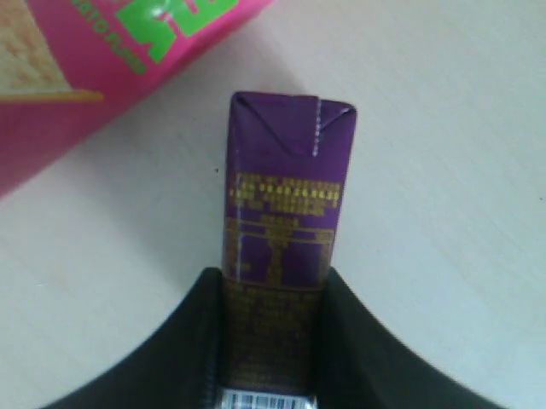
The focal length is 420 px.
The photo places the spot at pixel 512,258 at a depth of 0.164 metres.
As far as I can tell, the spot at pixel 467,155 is 0.159 metres from the camera.
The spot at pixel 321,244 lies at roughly 0.093 metres from the camera.
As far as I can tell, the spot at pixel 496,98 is 0.157 metres from the camera.
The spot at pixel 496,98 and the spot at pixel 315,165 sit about 0.105 metres from each other.
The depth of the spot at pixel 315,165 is 0.088 metres.
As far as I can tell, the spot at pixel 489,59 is 0.156 metres from the camera.
